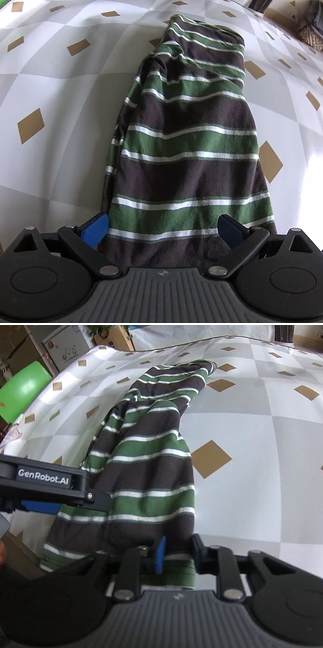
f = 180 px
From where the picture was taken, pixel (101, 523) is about twenty centimetres away.
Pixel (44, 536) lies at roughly twenty-five centimetres from the camera.
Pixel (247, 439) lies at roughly twenty-two centimetres from the camera.
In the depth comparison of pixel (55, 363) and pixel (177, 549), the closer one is pixel (177, 549).
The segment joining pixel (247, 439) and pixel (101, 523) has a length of twenty-one centimetres.
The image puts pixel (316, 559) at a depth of eleven centimetres.
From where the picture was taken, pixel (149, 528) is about eighteen centimetres away.
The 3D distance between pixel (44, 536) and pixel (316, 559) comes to thirty-six centimetres.
